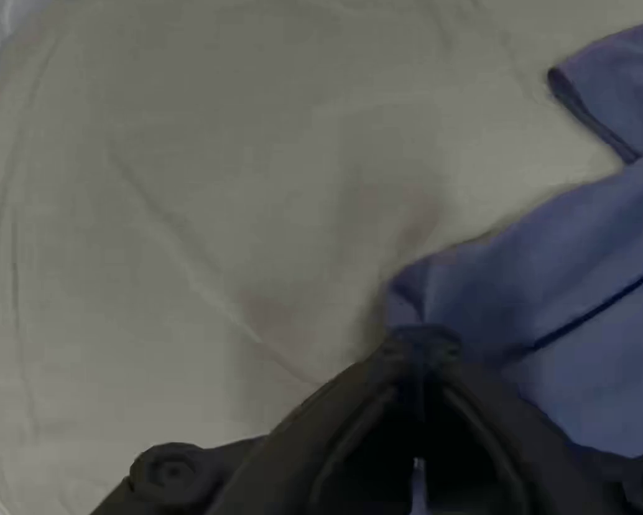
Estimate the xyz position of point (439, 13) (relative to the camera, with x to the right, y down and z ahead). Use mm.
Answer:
(64, -147, 168)

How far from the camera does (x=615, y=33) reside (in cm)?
12.9

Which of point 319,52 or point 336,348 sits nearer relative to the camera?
point 336,348

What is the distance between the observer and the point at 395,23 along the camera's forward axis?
0.173 meters

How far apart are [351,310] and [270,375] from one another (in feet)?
0.128

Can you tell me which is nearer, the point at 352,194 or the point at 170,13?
the point at 352,194

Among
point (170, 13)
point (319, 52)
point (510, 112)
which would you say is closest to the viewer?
point (510, 112)

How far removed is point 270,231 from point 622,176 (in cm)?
15.1

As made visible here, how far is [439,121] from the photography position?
0.143m

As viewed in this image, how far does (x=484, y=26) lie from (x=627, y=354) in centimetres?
19.0

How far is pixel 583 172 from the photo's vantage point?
0.118m

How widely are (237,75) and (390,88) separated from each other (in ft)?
0.305

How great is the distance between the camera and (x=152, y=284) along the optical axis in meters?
0.155

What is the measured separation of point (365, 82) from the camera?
161 millimetres

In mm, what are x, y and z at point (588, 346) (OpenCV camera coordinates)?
(100, 41, 109)

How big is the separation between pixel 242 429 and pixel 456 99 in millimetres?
168

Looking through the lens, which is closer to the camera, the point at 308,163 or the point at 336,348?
the point at 336,348

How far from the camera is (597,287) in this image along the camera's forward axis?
0.110 metres

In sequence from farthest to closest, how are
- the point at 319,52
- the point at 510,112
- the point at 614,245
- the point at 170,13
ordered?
the point at 170,13, the point at 319,52, the point at 510,112, the point at 614,245

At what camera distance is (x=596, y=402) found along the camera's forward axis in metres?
0.103

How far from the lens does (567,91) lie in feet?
0.424

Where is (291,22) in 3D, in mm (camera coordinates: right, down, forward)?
(-28, -148, 196)

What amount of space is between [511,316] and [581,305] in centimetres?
3.0
